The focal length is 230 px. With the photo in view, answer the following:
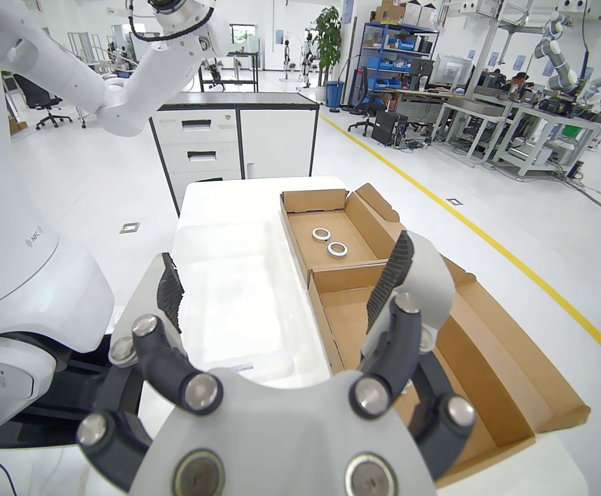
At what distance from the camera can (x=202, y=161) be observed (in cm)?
109.0

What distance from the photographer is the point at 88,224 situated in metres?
1.648

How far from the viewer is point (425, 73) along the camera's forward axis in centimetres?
340.5

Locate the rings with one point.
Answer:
[322,234]

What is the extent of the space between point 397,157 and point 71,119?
519.6 cm

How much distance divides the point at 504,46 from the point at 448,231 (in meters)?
4.049

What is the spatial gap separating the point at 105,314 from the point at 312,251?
1.477 feet

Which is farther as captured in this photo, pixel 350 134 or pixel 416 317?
pixel 350 134

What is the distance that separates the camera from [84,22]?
3989 mm

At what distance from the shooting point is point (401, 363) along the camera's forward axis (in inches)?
2.69

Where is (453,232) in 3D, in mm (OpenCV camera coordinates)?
(1390, -50, 1854)

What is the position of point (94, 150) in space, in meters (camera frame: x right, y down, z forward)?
(-2.442, -1.103, 2.777)

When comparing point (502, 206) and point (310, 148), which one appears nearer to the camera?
point (310, 148)

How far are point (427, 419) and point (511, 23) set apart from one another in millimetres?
5503

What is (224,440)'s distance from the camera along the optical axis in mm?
50

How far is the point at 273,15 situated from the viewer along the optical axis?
470.0cm

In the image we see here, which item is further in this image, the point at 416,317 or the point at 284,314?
the point at 284,314

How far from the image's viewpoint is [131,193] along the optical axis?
199.6 centimetres
